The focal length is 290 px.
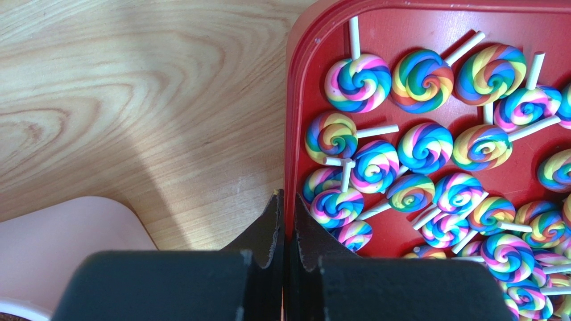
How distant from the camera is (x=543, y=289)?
0.595ft

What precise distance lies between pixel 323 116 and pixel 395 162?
4.6 cm

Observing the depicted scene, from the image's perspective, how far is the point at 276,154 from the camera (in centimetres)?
17.1

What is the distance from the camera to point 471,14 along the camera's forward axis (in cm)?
13.1

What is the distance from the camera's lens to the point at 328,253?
7.6 centimetres

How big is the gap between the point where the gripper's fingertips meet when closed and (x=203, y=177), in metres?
0.055

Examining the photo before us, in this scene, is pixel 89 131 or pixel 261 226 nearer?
pixel 261 226

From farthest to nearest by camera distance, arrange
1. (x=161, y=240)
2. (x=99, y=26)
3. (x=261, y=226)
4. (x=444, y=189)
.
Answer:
1. (x=161, y=240)
2. (x=444, y=189)
3. (x=99, y=26)
4. (x=261, y=226)

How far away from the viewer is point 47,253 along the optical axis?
114 millimetres

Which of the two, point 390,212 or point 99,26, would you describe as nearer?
point 99,26

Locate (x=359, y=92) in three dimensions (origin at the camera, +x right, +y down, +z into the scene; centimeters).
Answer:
(3.2, -3.3, 13.4)

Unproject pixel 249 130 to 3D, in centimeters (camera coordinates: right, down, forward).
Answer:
(-2.3, -1.9, 16.3)

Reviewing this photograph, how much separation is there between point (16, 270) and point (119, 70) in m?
0.094

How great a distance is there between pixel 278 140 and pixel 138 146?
7.7 cm

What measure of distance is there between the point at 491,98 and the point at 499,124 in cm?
1.8

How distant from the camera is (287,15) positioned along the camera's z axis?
143 mm

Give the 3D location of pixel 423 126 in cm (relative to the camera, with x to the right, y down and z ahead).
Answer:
(6.8, -1.9, 14.7)

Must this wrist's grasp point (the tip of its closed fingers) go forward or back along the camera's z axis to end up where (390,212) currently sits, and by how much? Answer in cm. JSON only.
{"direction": "forward", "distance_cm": 2.2}

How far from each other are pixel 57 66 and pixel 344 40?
137 mm

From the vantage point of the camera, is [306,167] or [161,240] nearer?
[306,167]

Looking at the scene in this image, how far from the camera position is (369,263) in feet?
0.107

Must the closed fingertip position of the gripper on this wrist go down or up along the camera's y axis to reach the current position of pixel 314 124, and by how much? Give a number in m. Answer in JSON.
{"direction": "up", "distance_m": 0.038}

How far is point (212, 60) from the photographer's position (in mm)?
147

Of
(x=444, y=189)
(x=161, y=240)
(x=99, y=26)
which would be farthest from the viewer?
(x=161, y=240)

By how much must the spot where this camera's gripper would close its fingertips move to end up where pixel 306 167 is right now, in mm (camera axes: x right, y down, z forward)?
(10, -17, 6)

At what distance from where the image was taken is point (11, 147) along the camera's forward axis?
15.0cm

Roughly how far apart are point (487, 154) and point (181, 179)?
169 millimetres
